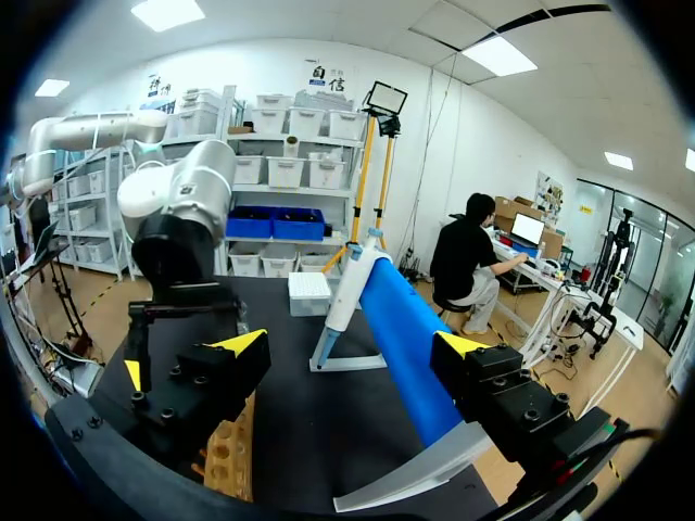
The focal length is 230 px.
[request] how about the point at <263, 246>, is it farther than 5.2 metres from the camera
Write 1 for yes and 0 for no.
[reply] 0
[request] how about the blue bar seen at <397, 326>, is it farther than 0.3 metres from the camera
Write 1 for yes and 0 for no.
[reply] 0
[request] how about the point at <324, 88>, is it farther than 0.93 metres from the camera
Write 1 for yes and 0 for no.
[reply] 1
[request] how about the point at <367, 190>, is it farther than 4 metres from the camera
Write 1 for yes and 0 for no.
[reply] 0
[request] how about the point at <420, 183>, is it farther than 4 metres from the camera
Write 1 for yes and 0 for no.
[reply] 0
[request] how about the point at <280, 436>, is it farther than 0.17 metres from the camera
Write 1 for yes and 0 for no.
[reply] 1
